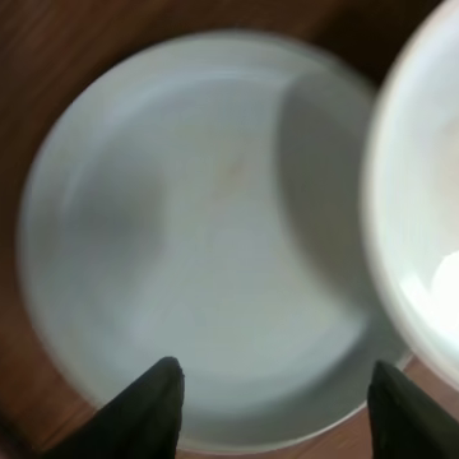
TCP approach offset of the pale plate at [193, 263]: 0.11m
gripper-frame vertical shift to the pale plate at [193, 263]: 0.03m down
